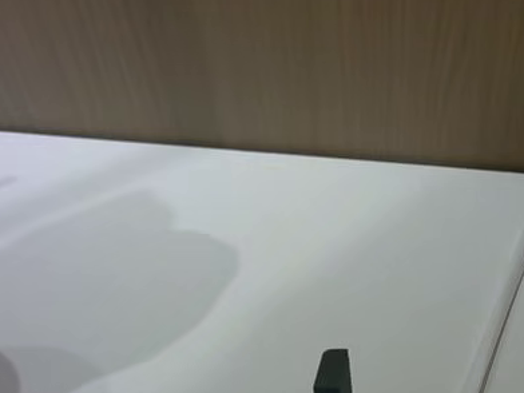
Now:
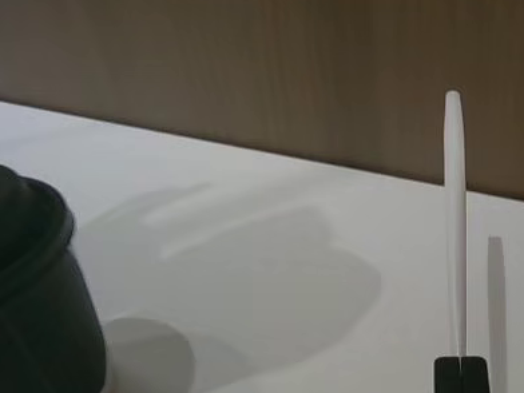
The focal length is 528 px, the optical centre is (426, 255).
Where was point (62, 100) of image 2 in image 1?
out of view
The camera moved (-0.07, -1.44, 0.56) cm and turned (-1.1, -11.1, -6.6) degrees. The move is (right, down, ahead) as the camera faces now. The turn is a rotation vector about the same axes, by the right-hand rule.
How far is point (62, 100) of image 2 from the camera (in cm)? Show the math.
In image 1: out of view, so can't triangulate
Estimated depth ~ 44.6 cm
